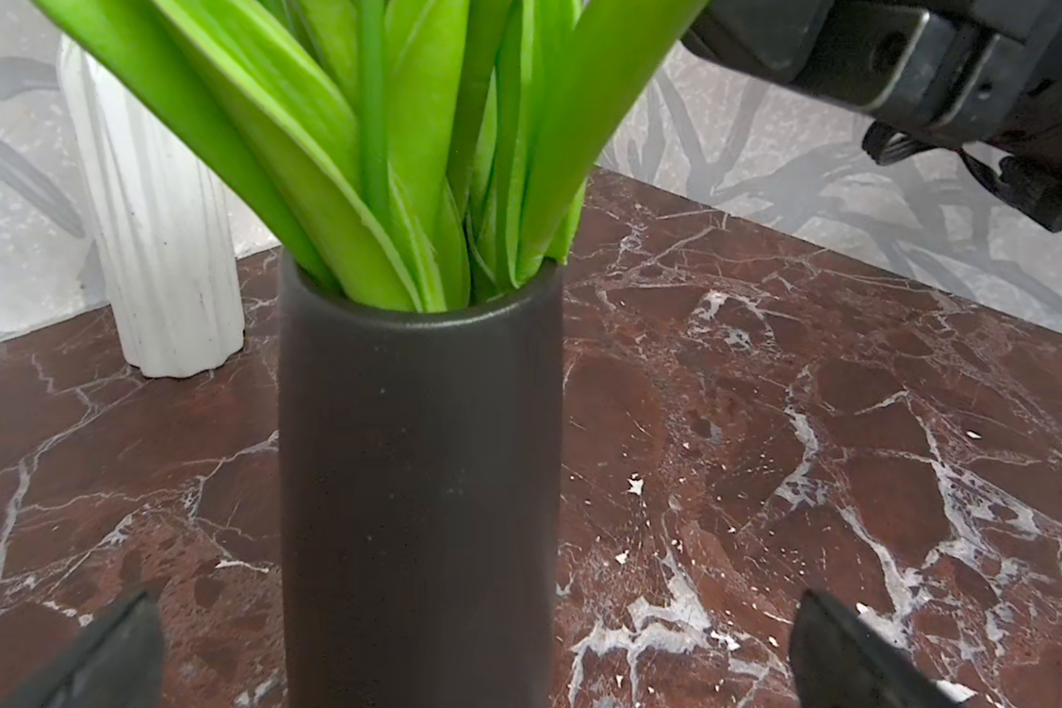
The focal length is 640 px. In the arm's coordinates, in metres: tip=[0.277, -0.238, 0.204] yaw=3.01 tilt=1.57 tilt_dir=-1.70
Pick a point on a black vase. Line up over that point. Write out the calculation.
Black vase: at (422, 536)
Going straight down, the gripper lands: below the image
Offset right in the image ≈ -0.010 m
Offset up in the image ≈ 0.044 m
Image right, in the arm's axes = (cos(yaw), sin(yaw)) = (cos(3.01), sin(3.01)) = (-0.991, 0.131)
Image up, in the arm's axes = (-sin(yaw), cos(yaw)) = (-0.131, -0.991)
Move = offset right × image right + offset up × image up = -0.010 × (-0.991, 0.131) + 0.044 × (-0.131, -0.991) = (0.004, -0.045) m
New position = tip + move = (0.277, -0.238) + (0.004, -0.045) = (0.281, -0.283) m
Distance to move = √(0.004² + (-0.045)²) = 0.045 m
Lined up to begin with (within 0.02 m)? 0.045 ≥ 0.02, so no
